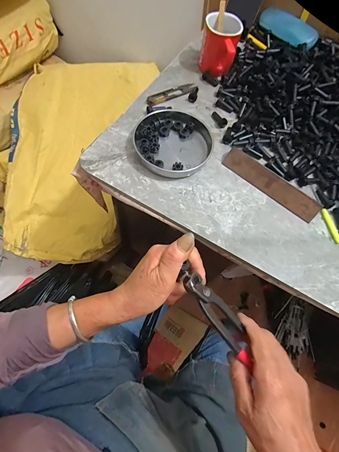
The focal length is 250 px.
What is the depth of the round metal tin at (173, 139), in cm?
45.9
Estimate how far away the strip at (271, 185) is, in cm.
43.6
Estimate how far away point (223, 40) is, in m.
0.48
